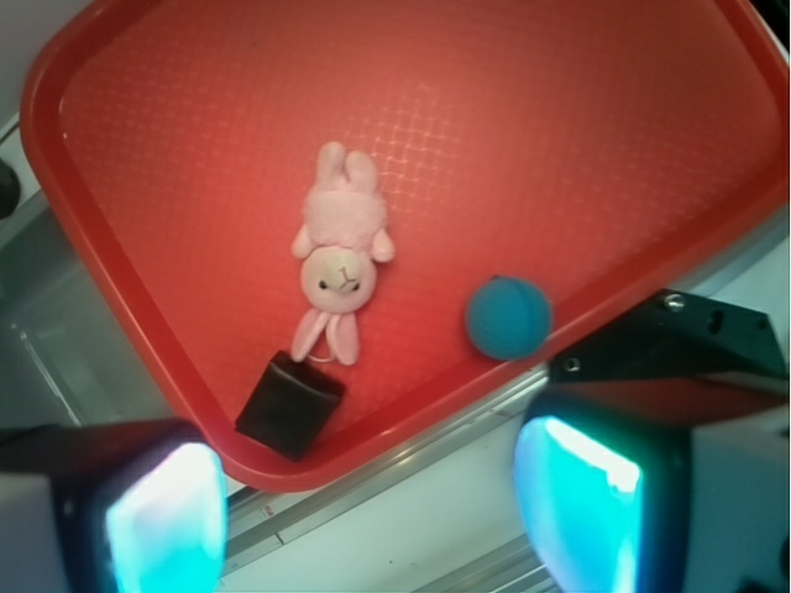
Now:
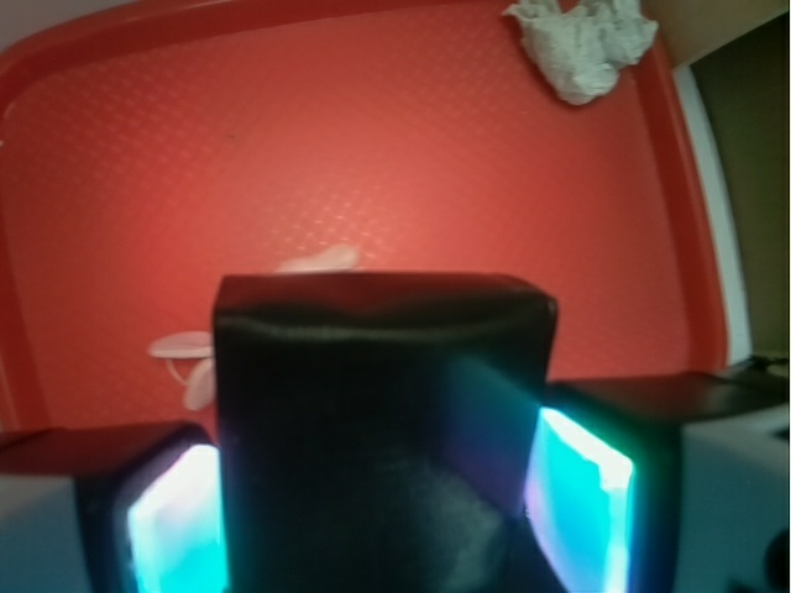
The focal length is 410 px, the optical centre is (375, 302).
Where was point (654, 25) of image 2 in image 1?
out of view
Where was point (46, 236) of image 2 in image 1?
[131, 197]
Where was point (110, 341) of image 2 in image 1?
[214, 267]
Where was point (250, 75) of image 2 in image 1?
out of view
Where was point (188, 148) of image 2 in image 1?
[220, 72]
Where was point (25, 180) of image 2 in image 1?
[98, 157]
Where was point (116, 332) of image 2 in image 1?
[217, 258]
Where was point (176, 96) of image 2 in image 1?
[194, 32]
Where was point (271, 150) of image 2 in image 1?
[291, 42]
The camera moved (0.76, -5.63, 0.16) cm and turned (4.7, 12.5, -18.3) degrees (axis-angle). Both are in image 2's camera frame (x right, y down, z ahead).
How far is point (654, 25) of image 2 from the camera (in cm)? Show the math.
Same point in image 1: out of view, so can't triangulate
Estimated depth ≈ 22.7 cm
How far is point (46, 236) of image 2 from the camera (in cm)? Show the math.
Same point in image 1: (131, 197)
Lens distortion: too large to triangulate
Estimated depth ≈ 19.3 cm
